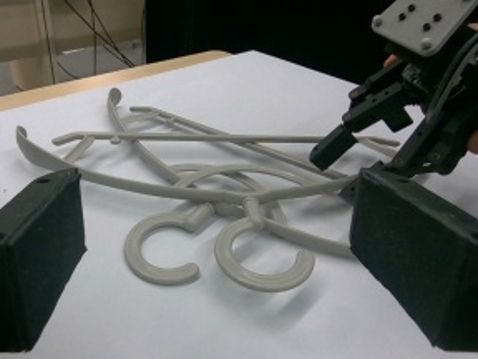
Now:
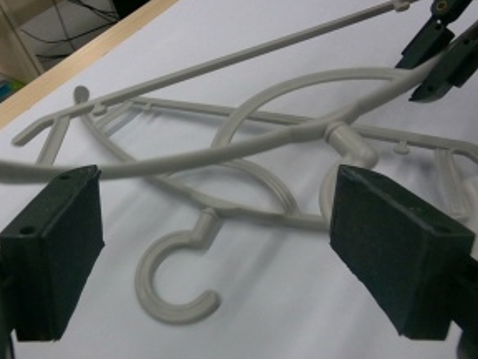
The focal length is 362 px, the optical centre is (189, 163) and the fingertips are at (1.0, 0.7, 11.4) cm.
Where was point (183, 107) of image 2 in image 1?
[201, 128]
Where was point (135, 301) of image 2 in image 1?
[121, 258]
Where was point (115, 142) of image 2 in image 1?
[134, 138]
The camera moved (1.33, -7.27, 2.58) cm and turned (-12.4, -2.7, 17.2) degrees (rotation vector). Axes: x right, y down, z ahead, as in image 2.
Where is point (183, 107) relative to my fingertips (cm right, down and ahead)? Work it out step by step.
Match in image 1: (201, 128)
Lens distortion: small
With the camera's turn undone = (201, 128) rotated by (12.4, 2.7, -17.2) degrees = (195, 42)
Parallax in y = 42 − 107 = -65 px
Pixels from centre = 42 − 163 = -121 px
Depth = (focal length × move down − pixels from centre × move ahead) / parallax = (362 × (-7.27) − (-121) × 2.58) / (-65) = (-2631.74 − (-312.18)) / (-65) = -2319.56 / (-65) = 35.7 cm
Right of the camera = (x − centre x) × depth / focal length = (183 − 189) × 35.7 / 362 = -0.6 cm
Down from the camera = (y − centre y) × depth / focal length = (107 − 163) × 35.7 / 362 = -5.5 cm
Offset = (right, down, depth) − fingertips = (-0.6, -5.5, 35.7) − (1.0, 0.7, 11.4) = (-1.6, -6.2, 24.3) cm
Would closing now pinch that exact spot? no
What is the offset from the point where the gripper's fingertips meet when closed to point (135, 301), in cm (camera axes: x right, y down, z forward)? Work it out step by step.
Match in image 1: (121, 258)
Lens distortion: small
With the camera's turn undone = (121, 258) rotated by (12.4, 2.7, -17.2) degrees = (159, 191)
Parallax in y = 191 − 301 = -110 px
Pixels from centre = 191 − 163 = 28 px
Depth = (focal length × move down − pixels from centre × move ahead) / parallax = (362 × (-7.27) − 28 × 2.58) / (-110) = (-2631.74 − 72.24) / (-110) = -2703.98 / (-110) = 24.6 cm
Right of the camera = (x − centre x) × depth / focal length = (135 − 189) × 24.6 / 362 = -3.7 cm
Down from the camera = (y − centre y) × depth / focal length = (301 − 163) × 24.6 / 362 = 9.4 cm
Offset = (right, down, depth) − fingertips = (-3.7, 9.4, 24.6) − (1.0, 0.7, 11.4) = (-4.7, 8.7, 13.2) cm
Would closing now pinch that exact spot? no
